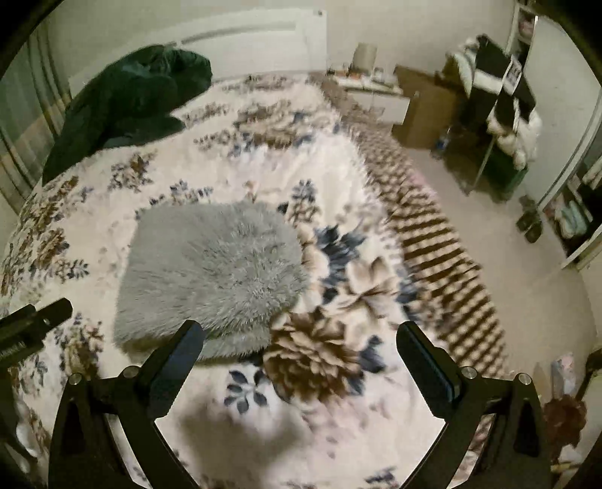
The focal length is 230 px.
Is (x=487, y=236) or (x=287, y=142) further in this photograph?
(x=487, y=236)

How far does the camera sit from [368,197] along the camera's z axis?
0.446m

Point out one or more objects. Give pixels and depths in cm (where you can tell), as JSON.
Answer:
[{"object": "cardboard box", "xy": [421, 113], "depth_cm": 116.2}, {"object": "clothes-laden rack", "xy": [500, 113]}, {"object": "bedside table", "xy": [376, 98], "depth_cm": 103.5}]

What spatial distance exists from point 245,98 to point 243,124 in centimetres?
22.5

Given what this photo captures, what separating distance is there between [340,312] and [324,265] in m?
0.079

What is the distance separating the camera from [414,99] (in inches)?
42.70

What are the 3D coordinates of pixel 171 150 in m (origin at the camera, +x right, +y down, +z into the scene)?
(-0.361, -0.288, 0.528)

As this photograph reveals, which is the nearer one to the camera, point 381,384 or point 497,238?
point 381,384

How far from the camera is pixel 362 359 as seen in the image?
0.996 ft

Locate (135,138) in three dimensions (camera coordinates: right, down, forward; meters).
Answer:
(-0.550, -0.386, 0.556)

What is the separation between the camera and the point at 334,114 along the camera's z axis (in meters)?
0.644

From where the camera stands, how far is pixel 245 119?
610 mm

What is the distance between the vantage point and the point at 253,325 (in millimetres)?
299

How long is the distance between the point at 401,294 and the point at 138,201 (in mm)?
577

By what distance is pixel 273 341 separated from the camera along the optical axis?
0.309 meters

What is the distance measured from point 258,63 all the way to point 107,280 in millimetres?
1277

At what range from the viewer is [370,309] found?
0.339m

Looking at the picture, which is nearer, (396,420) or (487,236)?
(396,420)
